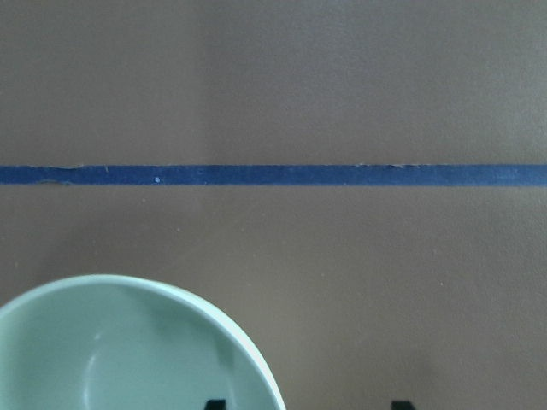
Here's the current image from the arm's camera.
The estimated depth of the point at <383, 216> from the camera is 0.19 m.
The z-distance from the camera to the point at <102, 180> is 0.20 m.
Seen from the camera, the point at <284, 110> lies at a depth of 0.19 m.
The point at <220, 349> has a depth from the camera of 0.18 m.
The point at <322, 14> sits 0.19 m from the camera.
A string stretched from the point at <307, 278> to the point at <191, 186> would measure 0.07 m.
The straight-line distance between the point at <322, 14> and the point at <102, 180> is 0.14 m.
